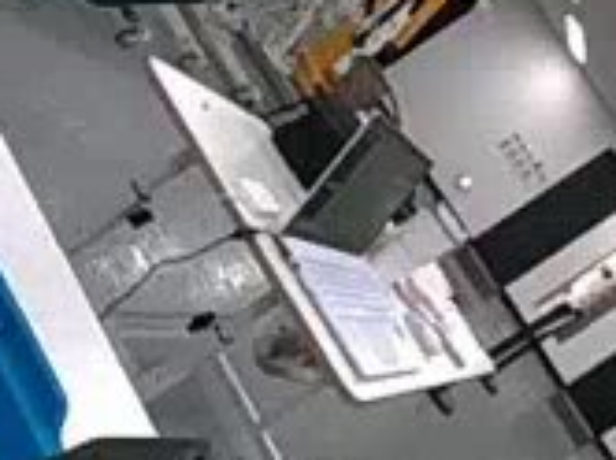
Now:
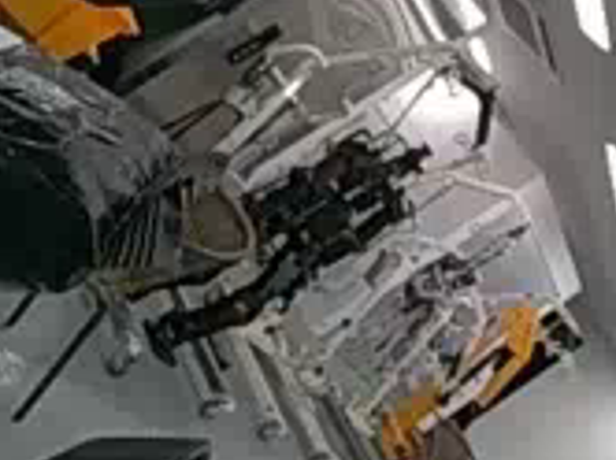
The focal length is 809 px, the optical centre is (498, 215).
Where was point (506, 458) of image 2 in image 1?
[422, 101]
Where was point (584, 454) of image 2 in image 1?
[497, 98]
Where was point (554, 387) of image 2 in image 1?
[470, 33]
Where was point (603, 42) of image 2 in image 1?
out of view
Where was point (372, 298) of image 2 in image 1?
out of view
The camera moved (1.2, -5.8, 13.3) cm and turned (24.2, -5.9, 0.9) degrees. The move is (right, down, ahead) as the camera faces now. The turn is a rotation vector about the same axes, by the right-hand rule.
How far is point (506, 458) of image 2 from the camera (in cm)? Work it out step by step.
Match in image 1: (422, 101)
Lens distortion: small
With the camera's turn undone = (422, 101) rotated by (-24.2, 5.9, -0.9) degrees = (507, 450)
Shift in y = 450 - 458 = -8 px, too small to triangulate
Estimated depth ≈ 775.6 cm
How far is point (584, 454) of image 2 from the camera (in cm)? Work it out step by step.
Match in image 1: (497, 98)
Lens distortion: small
With the camera's turn undone = (497, 98) rotated by (-24.2, 5.9, -0.9) degrees = (584, 446)
Shift in y = 446 - 454 = -8 px, too small to triangulate
Estimated depth ≈ 782.1 cm
